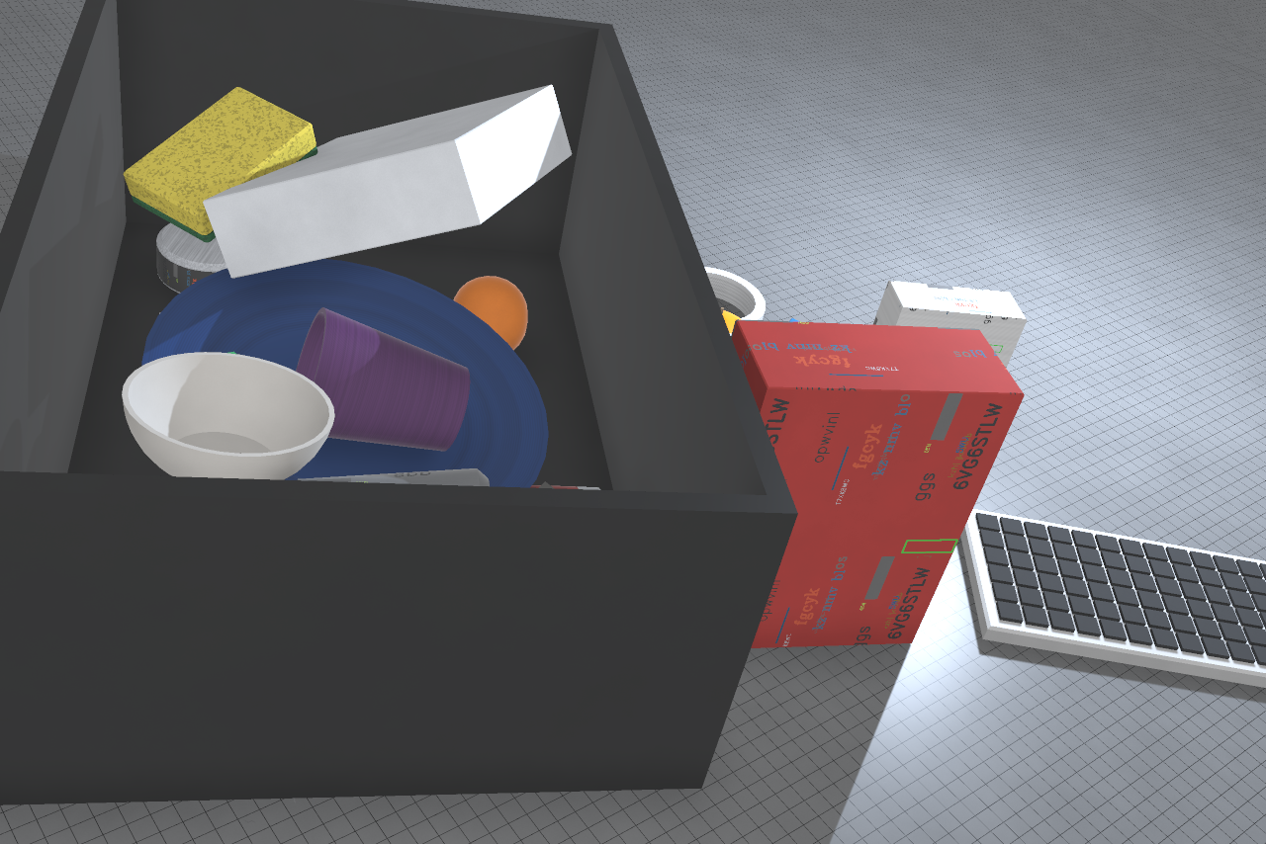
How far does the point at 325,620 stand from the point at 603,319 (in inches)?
17.53

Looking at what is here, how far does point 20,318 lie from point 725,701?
0.434 m

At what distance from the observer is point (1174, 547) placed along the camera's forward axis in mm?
1051

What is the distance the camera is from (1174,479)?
114.9 centimetres

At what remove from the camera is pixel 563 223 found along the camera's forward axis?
48.23 inches

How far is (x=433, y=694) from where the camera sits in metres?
0.710

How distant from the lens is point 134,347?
1022mm

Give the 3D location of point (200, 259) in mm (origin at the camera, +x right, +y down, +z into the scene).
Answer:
(-340, -128, 1068)

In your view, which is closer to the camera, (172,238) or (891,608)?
(891,608)

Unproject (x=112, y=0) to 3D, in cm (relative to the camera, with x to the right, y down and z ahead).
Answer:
(-38.9, -31.5, 101.4)

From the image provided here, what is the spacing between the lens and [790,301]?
4.137 feet

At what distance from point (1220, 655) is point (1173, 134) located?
3.368ft

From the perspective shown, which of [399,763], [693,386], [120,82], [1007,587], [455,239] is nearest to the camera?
[399,763]

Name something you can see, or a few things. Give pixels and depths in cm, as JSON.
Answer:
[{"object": "box", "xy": [392, 184], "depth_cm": 85.5}, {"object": "sponge", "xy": [218, 158], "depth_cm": 94.1}]

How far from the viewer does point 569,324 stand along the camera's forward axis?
3.795ft

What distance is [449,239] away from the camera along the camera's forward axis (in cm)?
121.6

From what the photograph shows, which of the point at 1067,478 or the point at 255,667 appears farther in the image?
the point at 1067,478

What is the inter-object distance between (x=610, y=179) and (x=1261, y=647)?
58.8 centimetres
